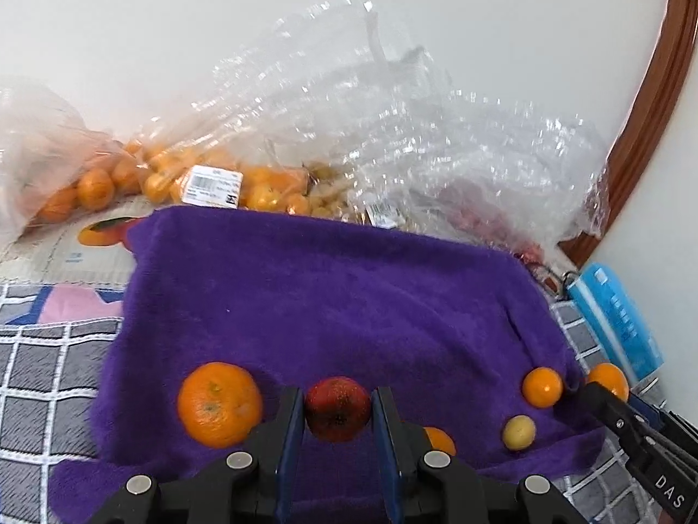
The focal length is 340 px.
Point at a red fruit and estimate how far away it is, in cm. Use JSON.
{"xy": [336, 404], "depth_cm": 11.3}
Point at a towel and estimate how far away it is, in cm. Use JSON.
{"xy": [297, 300], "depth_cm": 23.6}
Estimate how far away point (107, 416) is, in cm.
11.5
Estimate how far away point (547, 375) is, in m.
0.218
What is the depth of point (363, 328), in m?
0.236
